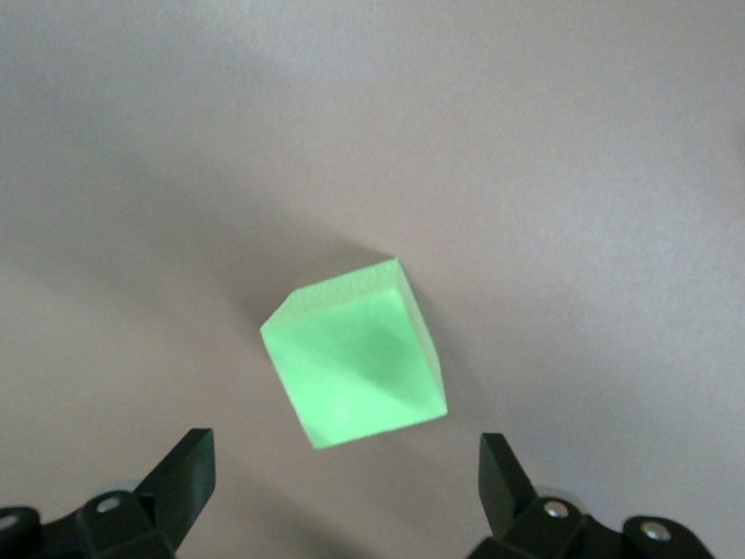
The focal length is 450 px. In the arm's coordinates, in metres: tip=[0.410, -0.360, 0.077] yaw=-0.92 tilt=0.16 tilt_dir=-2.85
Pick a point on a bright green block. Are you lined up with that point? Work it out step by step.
Bright green block: at (350, 348)
Going straight down, the gripper lands at: (354, 419)
Gap right in the image ≈ 0.000 m
Gap up in the image ≈ 0.031 m
Image right, in the arm's axes = (cos(yaw), sin(yaw)) = (cos(-0.92), sin(-0.92)) = (0.606, -0.796)
Image up, in the arm's axes = (-sin(yaw), cos(yaw)) = (0.796, 0.606)
Move = gap right × image right + gap up × image up = 0.000 × (0.606, -0.796) + 0.031 × (0.796, 0.606) = (0.025, 0.019) m
Target = tip + move = (0.410, -0.360) + (0.025, 0.019) = (0.435, -0.341) m
Distance to move = √(0.025² + 0.019²) = 0.031 m
Lined up (within 0.02 m)? 0.031 ≥ 0.02, so no
